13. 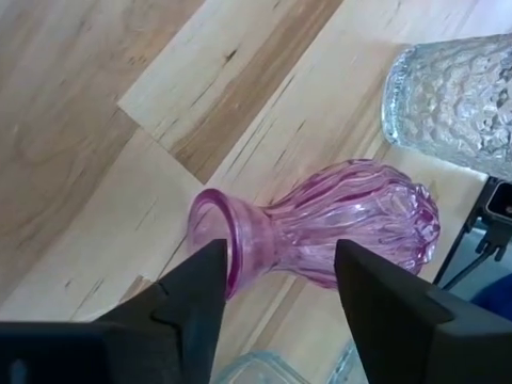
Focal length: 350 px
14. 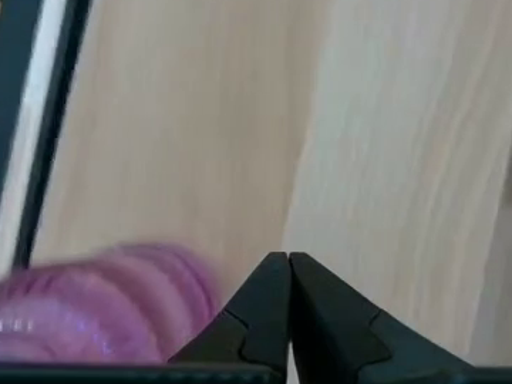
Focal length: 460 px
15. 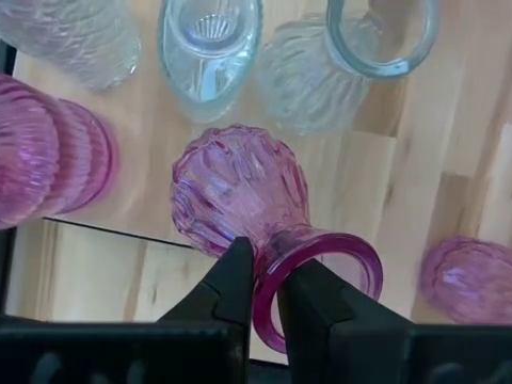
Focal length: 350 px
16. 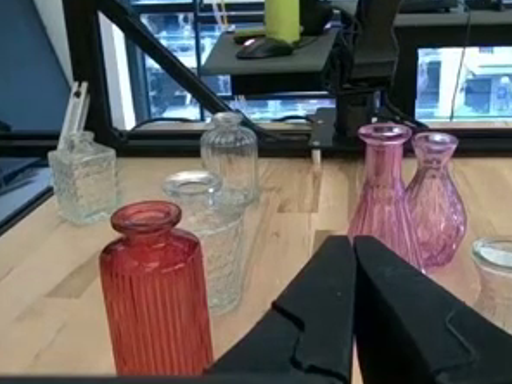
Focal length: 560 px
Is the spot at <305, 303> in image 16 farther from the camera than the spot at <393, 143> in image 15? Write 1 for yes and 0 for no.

0

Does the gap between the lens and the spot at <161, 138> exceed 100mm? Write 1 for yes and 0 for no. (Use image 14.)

1

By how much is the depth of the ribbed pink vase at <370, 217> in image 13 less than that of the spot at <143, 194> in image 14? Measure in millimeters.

65mm

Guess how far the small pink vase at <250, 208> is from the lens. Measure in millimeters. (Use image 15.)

~119mm

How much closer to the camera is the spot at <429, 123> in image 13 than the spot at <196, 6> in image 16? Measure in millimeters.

3180mm

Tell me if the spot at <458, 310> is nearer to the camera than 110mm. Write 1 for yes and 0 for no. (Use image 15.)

0

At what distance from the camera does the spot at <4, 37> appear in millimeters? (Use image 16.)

~3176mm

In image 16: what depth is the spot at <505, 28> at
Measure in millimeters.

~1066mm

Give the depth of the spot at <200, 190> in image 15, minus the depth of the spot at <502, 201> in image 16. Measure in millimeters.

-468mm

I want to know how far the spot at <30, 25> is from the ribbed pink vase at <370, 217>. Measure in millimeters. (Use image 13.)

~127mm

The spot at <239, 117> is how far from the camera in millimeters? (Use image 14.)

~204mm

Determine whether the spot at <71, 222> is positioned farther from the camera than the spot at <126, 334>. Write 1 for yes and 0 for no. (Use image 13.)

1

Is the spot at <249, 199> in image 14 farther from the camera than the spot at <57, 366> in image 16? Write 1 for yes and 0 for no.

0

